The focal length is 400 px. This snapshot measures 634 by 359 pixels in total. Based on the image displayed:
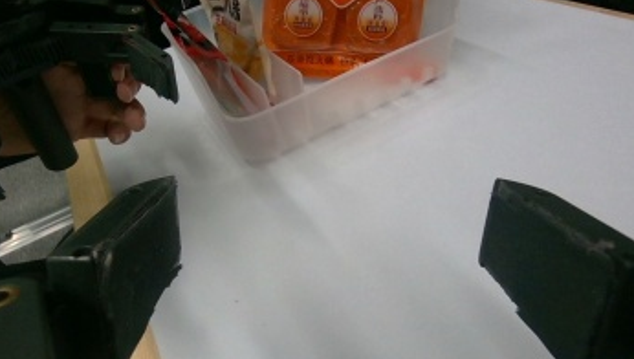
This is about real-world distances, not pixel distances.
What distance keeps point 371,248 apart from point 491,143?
0.429 feet

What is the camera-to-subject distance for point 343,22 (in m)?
0.37

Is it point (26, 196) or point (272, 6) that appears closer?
point (272, 6)

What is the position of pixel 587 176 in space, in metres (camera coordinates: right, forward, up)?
(0.176, 0.271, 0.002)

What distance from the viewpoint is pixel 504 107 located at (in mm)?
336

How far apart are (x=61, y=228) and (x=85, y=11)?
1.28 metres

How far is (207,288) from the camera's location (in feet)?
0.81

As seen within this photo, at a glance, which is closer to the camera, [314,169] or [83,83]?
[83,83]

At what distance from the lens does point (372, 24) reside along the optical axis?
0.37m

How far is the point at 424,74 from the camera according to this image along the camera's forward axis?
361mm

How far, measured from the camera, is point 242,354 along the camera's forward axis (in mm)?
212

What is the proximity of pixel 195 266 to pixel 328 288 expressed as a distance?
0.09 m

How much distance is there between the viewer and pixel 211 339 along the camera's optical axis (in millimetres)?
220

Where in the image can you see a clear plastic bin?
[334,101]

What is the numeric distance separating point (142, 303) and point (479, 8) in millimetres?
514

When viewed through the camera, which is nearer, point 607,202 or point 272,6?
point 607,202

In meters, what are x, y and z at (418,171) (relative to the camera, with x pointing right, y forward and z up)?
(0.073, 0.295, 0.006)

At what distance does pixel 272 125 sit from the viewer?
0.30 metres
